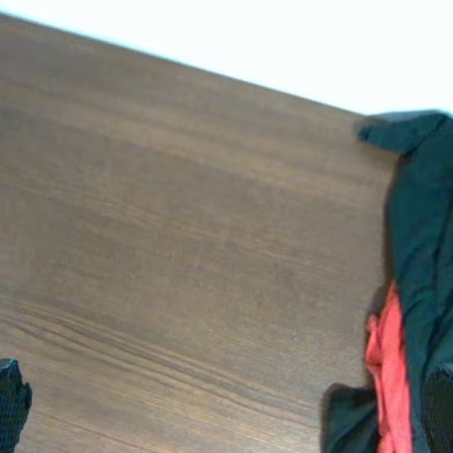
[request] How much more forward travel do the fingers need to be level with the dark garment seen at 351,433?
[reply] Estimated 24.8cm.
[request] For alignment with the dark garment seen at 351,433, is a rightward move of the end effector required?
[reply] yep
